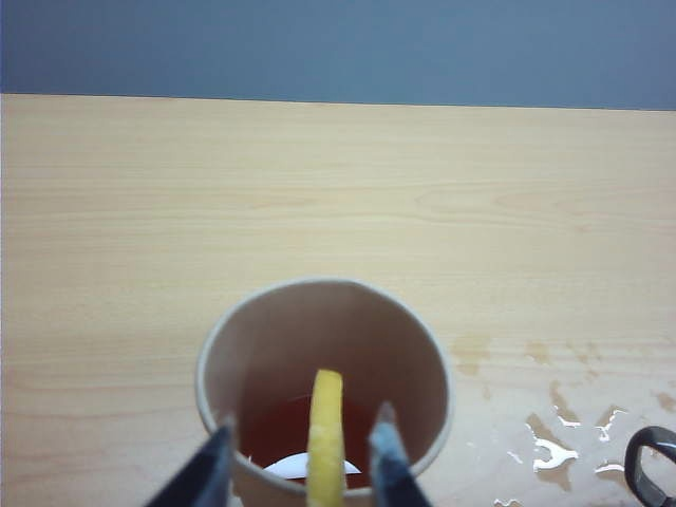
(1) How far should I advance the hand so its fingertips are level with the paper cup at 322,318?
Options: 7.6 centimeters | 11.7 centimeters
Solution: 7.6 centimeters
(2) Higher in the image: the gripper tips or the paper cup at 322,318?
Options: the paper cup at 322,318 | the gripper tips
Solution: the paper cup at 322,318
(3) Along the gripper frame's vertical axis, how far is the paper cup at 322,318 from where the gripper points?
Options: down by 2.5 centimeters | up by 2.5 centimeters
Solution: down by 2.5 centimeters
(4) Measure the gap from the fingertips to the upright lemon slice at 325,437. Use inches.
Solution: 0.2 inches
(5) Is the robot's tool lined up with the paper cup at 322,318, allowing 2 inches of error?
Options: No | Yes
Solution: Yes
